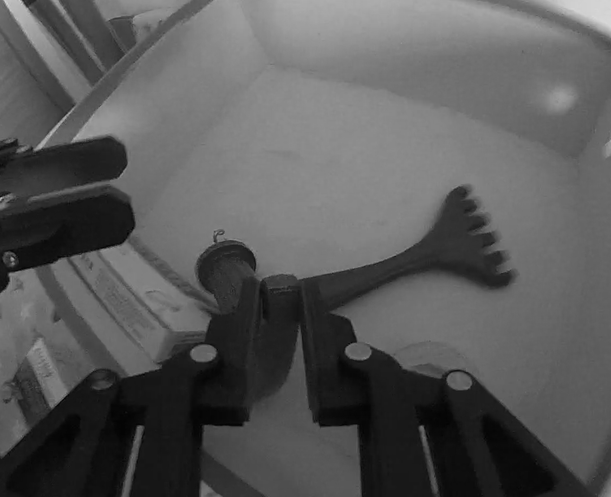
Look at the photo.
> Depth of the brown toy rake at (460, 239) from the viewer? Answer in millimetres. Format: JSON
{"answer_mm": 169}
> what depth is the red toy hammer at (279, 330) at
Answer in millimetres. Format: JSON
{"answer_mm": 126}
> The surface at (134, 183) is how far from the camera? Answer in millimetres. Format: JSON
{"answer_mm": 218}
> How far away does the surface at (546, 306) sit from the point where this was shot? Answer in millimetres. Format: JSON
{"answer_mm": 148}
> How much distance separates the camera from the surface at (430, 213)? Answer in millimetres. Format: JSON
{"answer_mm": 191}
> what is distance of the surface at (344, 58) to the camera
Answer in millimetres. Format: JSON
{"answer_mm": 222}
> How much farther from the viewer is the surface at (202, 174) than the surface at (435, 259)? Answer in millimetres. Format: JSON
{"answer_mm": 75}
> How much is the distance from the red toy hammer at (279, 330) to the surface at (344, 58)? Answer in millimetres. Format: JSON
{"answer_mm": 202}
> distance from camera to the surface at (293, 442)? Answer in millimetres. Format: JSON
{"answer_mm": 157}
